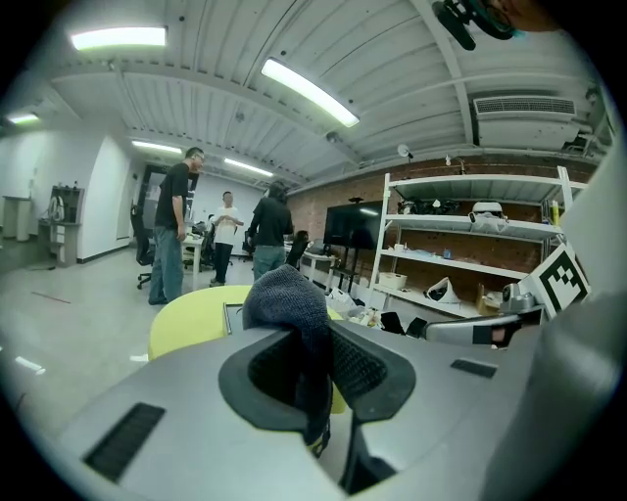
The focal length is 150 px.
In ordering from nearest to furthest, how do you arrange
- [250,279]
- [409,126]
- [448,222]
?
[448,222], [409,126], [250,279]

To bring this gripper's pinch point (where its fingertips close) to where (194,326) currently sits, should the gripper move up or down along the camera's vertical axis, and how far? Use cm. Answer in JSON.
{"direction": "down", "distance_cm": 16.5}

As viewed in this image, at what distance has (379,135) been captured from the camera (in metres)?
2.100

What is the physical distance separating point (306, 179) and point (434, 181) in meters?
4.006

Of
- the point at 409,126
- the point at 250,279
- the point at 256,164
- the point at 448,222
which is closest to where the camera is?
the point at 448,222

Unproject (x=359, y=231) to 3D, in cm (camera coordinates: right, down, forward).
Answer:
(74.6, -27.3, 235.3)

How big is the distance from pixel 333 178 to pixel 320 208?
0.853 m

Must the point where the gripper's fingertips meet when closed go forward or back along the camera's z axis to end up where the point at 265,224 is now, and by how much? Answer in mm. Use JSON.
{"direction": "forward", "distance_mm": 1462}

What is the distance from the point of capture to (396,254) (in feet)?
5.288

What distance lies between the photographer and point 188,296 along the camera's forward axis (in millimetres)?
445

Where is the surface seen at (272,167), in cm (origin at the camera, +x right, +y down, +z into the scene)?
(-115.3, -231.2, 390.3)

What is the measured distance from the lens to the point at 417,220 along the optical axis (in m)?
1.493

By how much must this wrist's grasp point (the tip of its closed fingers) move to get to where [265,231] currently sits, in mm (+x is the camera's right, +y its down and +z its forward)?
(-534, -237, 1476)

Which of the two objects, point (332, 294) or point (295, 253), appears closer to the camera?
point (332, 294)

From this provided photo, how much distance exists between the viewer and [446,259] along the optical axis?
45.61 inches

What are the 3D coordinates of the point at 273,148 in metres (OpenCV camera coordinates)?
(-0.922, -2.358, 3.069)

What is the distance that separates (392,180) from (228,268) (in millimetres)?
4181

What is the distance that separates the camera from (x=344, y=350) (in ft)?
0.258

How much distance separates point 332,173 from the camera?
12.312 feet

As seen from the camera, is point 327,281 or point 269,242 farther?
point 327,281

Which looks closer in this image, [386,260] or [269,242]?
[269,242]

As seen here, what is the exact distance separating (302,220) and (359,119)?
128.60 inches

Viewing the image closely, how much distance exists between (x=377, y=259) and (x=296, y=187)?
4213 mm

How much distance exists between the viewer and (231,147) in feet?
9.932

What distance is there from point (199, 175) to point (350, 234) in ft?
17.217

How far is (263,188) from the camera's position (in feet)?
17.441

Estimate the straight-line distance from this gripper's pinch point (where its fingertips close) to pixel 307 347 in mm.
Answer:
28
